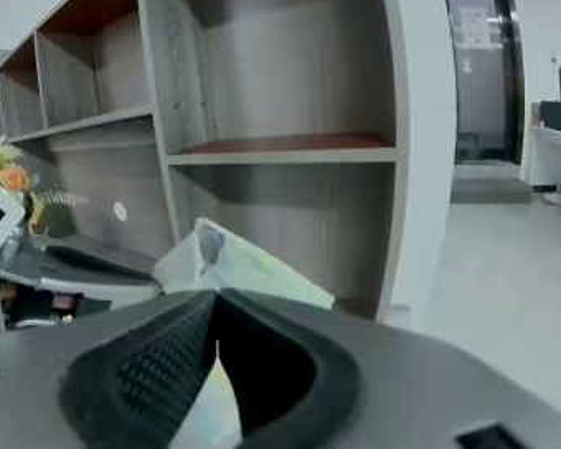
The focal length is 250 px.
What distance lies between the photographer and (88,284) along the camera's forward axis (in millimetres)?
120

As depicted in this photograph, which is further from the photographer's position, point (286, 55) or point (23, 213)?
point (286, 55)

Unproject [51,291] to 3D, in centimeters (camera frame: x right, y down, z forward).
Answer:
(-12.5, 4.6, 10.6)

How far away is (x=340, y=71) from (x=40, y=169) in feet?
2.635

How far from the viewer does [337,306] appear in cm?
43.4

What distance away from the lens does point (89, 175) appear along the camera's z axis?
505 mm

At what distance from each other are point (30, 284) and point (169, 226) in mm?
423

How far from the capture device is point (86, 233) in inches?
24.49

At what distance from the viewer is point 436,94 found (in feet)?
0.901

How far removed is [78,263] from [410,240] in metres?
0.409

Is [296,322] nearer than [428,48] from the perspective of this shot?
Yes

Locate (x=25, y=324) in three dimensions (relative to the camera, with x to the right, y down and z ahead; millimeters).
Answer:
(-137, 68, 96)

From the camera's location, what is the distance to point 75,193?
1.834ft

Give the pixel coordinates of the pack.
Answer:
[241,259]

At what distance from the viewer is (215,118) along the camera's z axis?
1.165 ft

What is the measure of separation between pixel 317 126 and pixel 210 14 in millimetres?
236

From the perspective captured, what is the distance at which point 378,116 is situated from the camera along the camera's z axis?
30.0cm

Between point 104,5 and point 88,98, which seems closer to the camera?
point 104,5
